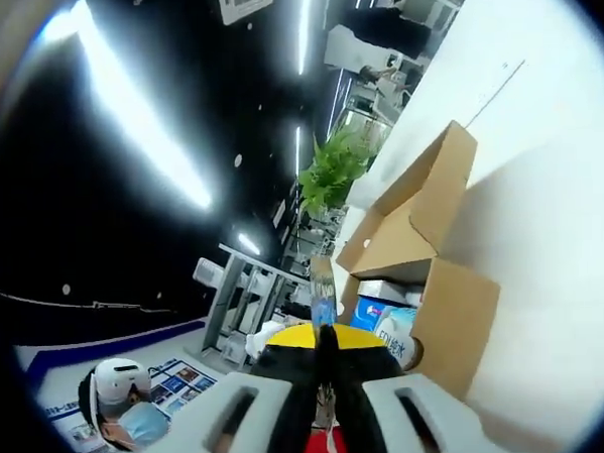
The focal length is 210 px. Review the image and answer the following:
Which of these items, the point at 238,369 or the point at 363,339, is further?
the point at 238,369

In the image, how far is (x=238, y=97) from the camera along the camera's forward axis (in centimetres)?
245.4

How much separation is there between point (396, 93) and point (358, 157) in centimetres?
243.1

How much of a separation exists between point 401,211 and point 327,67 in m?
5.53

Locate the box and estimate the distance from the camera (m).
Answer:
[434, 237], 0.134 m

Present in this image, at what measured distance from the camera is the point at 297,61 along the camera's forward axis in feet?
10.44

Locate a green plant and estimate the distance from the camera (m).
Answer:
(334, 170), 0.747 m

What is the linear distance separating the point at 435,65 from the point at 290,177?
4920 millimetres

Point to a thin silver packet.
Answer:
(324, 287)

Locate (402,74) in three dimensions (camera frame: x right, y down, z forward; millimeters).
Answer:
(1423, -2263, 2269)

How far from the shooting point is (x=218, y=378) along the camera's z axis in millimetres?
1691

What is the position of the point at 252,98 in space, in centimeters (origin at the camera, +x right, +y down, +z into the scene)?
(-78.3, -193.7, 274.8)

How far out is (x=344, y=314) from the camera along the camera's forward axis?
0.39m

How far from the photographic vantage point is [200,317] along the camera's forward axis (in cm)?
326.7

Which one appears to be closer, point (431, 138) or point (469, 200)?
point (469, 200)

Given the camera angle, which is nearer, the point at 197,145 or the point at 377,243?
the point at 377,243

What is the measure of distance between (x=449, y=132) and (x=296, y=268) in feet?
16.86

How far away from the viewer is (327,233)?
5247mm

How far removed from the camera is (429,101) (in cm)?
50.6

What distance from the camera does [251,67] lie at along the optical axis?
2288 millimetres
